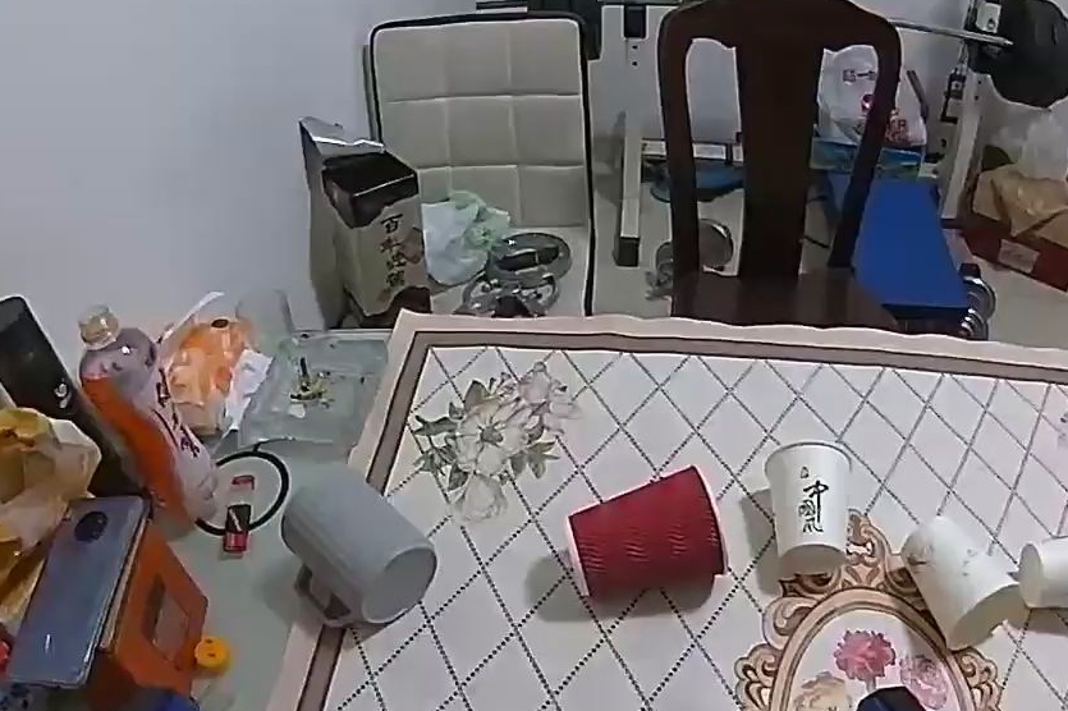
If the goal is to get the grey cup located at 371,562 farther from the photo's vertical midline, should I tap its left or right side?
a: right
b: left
a
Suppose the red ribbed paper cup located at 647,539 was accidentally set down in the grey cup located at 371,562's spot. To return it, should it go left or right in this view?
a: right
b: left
a
